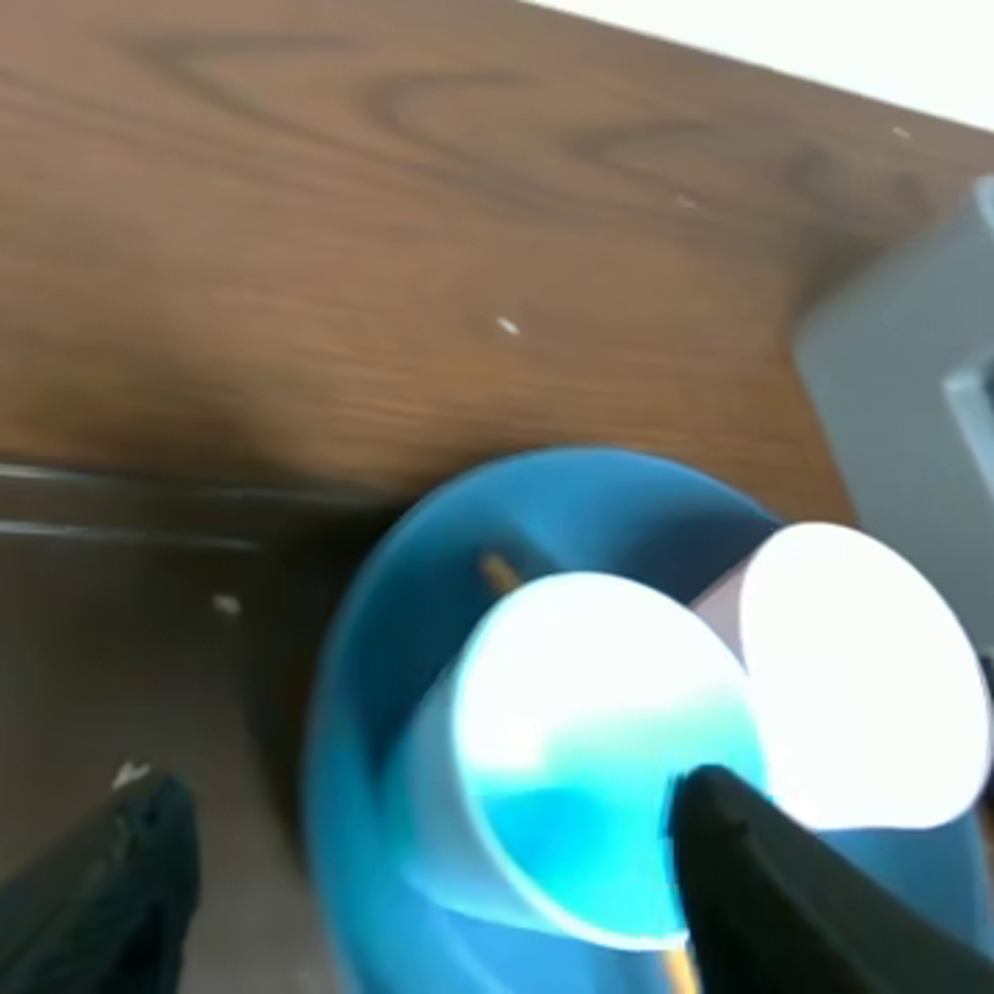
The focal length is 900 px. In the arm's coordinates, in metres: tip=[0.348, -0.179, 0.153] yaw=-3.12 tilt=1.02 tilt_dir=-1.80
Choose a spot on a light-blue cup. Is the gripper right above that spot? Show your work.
Light-blue cup: at (581, 705)
Spot straight below the gripper: (181, 920)
Error right in the image ≈ 0.084 m
Error up in the image ≈ 0.049 m
Image right, in the arm's axes = (cos(yaw), sin(yaw)) = (cos(-3.12), sin(-3.12)) = (-1.000, -0.022)
Image up, in the arm's axes = (-sin(yaw), cos(yaw)) = (0.022, -1.000)
Move = error right × image right + error up × image up = 0.084 × (-1.000, -0.022) + 0.049 × (0.022, -1.000) = (-0.083, -0.051) m
Goal = tip + move = (0.348, -0.179) + (-0.083, -0.051) = (0.265, -0.230) m
Length of the move = √((-0.083)² + (-0.051)²) = 0.097 m
Lined up (within 0.02 m)? 0.097 ≥ 0.02, so no
